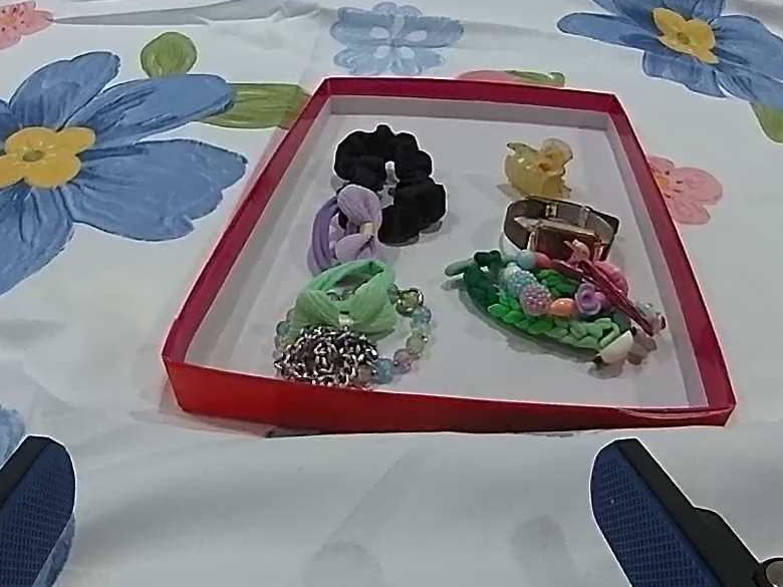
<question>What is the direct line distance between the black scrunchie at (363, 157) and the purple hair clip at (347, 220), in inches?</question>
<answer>2.5 in or so.</answer>
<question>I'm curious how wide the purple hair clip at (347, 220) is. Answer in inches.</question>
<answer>Around 1.3 in across.</answer>
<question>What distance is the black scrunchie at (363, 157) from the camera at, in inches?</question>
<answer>Close to 13.9 in.</answer>
